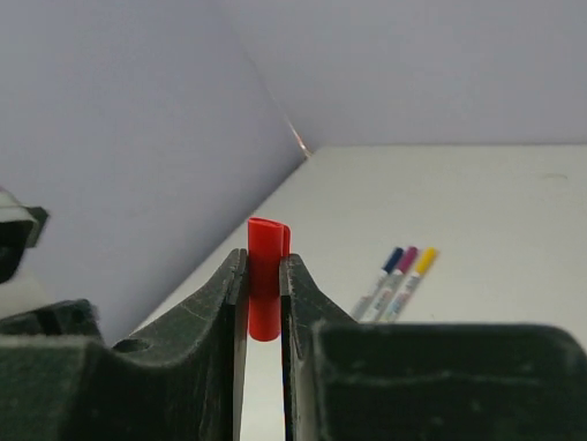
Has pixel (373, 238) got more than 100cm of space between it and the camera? No
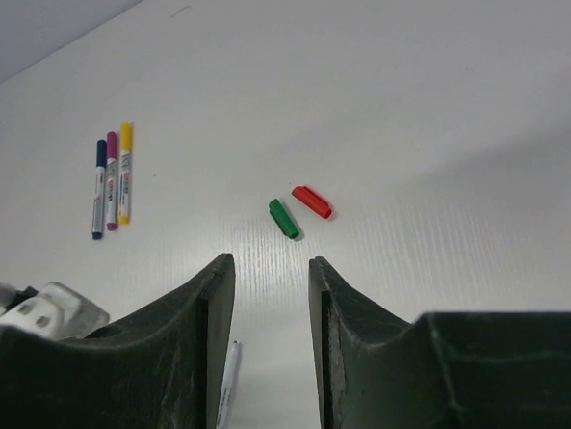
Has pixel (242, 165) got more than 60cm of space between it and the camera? No
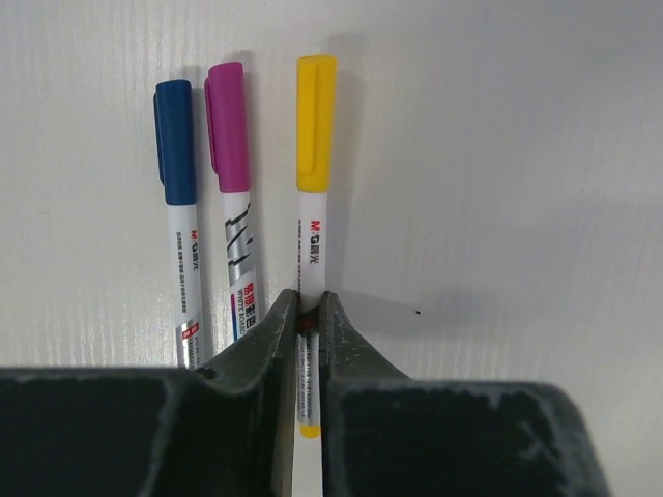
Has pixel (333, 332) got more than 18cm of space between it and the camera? No
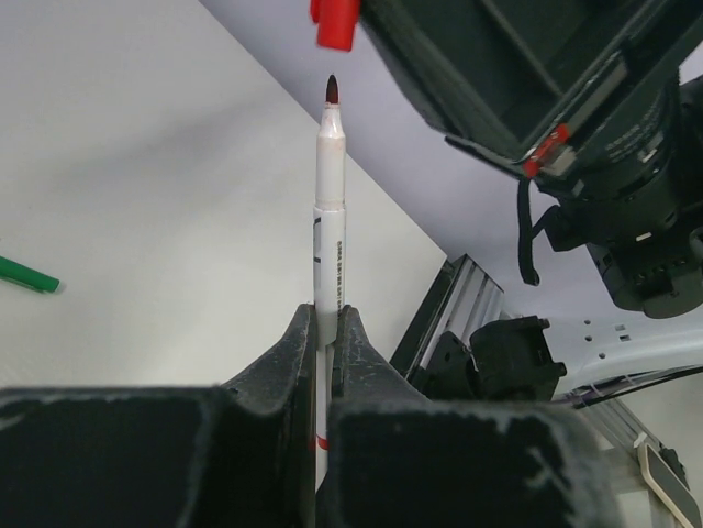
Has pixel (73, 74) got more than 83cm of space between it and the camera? No
